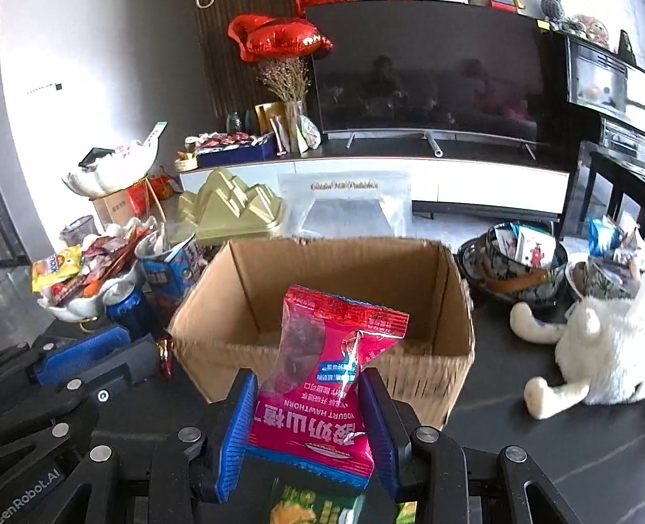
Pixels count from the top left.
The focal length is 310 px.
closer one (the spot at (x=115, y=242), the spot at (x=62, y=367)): The spot at (x=62, y=367)
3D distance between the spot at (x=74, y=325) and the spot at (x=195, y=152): 119.6 centimetres
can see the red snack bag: Yes
